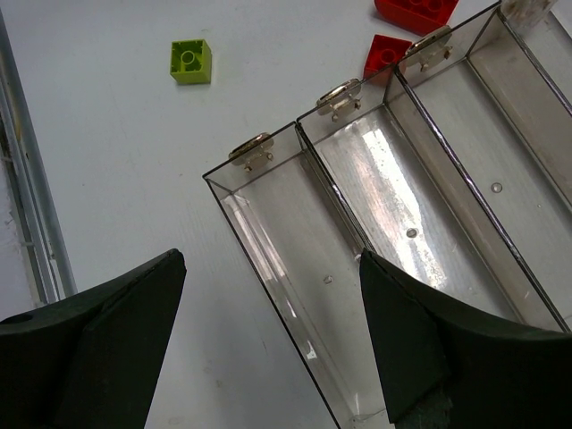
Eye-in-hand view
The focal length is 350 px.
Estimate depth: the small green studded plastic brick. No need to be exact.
Approximately 13 inches.
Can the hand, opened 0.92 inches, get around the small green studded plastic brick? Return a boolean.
false
